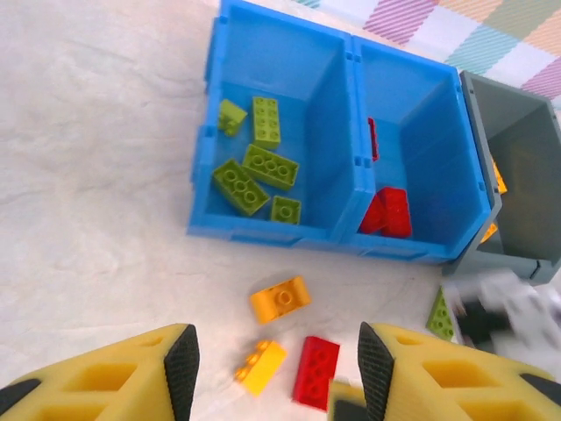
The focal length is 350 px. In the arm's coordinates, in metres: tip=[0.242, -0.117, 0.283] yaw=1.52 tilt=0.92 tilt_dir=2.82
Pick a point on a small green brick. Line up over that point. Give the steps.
Small green brick: pixel (266, 107)
Spot straight below the gripper: (181, 358)
Offset right in the picture ≈ 0.070 m
Offset up in the picture ≈ 0.289 m
Picture right, in the arm's axes = (cos(yaw), sin(yaw)) = (cos(1.52), sin(1.52)) = (0.051, 0.999)
Picture up, in the arm's axes = (-sin(yaw), cos(yaw)) = (-0.999, 0.051)
Move = offset right × picture right + offset up × picture up = 0.070 × (0.051, 0.999) + 0.289 × (-0.999, 0.051) = (-0.285, 0.085) m
Goal = tip + move = (0.242, -0.117) + (-0.285, 0.085) = (-0.043, -0.032) m
Distance to move = √((-0.285)² + 0.085²) = 0.297 m
Lined up before the move (within 0.02 m)? 0.297 ≥ 0.02, so no
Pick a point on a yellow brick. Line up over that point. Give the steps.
Yellow brick: pixel (264, 363)
Spot straight below the gripper: (181, 358)
Offset right in the picture ≈ 0.071 m
Offset up in the picture ≈ -0.003 m
Picture right, in the arm's axes = (cos(yaw), sin(yaw)) = (cos(1.52), sin(1.52)) = (0.051, 0.999)
Picture up, in the arm's axes = (-sin(yaw), cos(yaw)) = (-0.999, 0.051)
Move = offset right × picture right + offset up × picture up = 0.071 × (0.051, 0.999) + (-0.003) × (-0.999, 0.051) = (0.007, 0.071) m
Goal = tip + move = (0.242, -0.117) + (0.007, 0.071) = (0.249, -0.046) m
Distance to move = √(0.007² + 0.071²) = 0.071 m
Lined up before the move (within 0.02 m)? 0.071 ≥ 0.02, so no
